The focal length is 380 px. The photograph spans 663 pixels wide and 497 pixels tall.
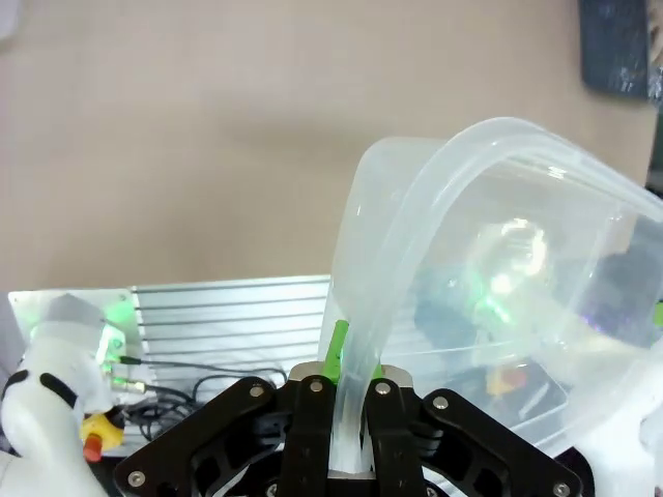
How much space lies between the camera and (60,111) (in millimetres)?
286

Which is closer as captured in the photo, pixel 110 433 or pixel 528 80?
pixel 528 80

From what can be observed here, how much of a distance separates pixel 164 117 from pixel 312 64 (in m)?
0.154

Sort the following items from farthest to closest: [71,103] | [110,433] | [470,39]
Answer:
1. [110,433]
2. [470,39]
3. [71,103]

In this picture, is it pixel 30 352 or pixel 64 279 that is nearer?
pixel 64 279

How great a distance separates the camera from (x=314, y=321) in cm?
63.6

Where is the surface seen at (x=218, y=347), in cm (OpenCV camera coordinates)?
(-19.4, 15.9, 60.7)

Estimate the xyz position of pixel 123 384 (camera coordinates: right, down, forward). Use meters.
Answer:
(-0.338, 0.212, 0.520)

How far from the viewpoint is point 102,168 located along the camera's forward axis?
12.72 inches

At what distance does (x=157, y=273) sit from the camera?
1.260 feet

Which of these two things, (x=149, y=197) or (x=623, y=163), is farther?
(x=623, y=163)

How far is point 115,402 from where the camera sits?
53.3cm

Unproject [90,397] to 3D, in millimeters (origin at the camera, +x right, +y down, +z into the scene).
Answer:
(-349, 207, 438)

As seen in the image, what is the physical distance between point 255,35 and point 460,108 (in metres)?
0.241

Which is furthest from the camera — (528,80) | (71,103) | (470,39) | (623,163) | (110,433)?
(110,433)

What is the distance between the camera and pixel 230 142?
351mm

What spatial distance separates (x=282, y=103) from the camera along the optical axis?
1.142ft

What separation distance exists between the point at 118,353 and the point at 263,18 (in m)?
0.515

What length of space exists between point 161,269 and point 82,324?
0.744ft

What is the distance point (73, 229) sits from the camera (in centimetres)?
33.7

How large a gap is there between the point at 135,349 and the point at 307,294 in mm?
306

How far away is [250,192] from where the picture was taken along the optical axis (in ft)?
1.236

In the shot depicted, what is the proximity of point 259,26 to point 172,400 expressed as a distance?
60.3 centimetres
